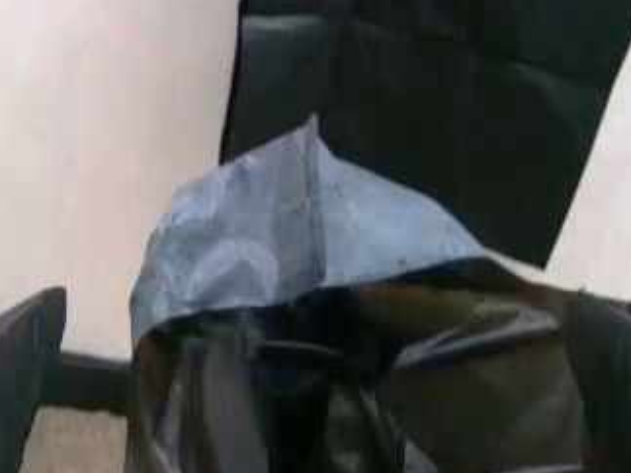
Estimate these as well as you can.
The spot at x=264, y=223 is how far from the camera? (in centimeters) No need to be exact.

30 centimeters

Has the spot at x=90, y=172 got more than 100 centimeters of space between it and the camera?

no

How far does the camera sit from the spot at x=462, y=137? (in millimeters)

518 millimeters

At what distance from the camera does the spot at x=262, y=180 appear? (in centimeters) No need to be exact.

30 centimeters

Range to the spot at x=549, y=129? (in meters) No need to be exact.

0.52 meters

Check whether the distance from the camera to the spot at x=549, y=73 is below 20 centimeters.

no

